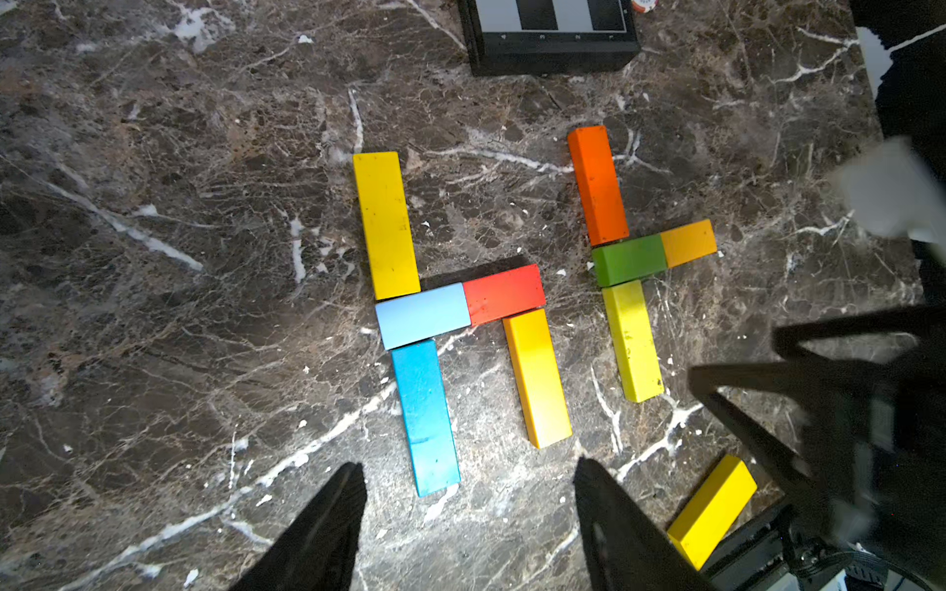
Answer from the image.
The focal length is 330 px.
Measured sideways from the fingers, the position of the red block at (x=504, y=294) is 3 cm right.
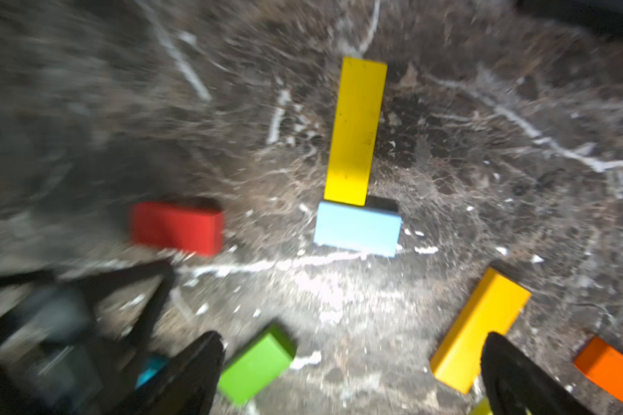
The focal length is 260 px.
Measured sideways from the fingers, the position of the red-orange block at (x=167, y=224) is 14 cm left.
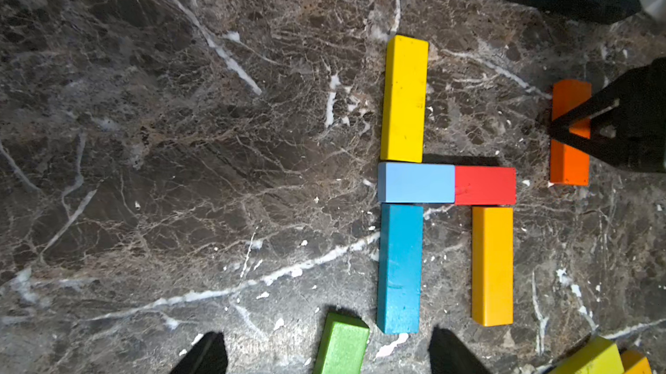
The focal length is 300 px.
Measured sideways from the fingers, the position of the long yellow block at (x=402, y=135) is 6 cm right.
